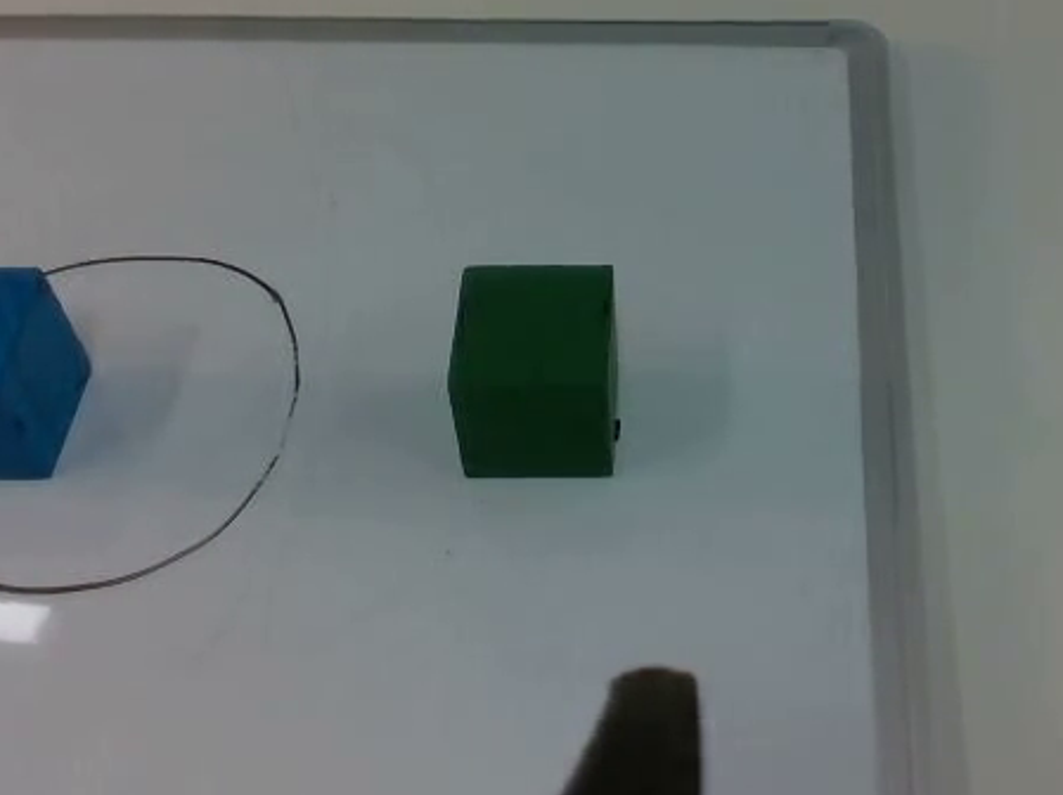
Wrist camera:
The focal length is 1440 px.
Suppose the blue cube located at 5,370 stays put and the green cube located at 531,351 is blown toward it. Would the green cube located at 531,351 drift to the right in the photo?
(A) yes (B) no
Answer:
B
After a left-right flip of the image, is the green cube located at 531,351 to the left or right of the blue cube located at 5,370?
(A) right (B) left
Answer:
B
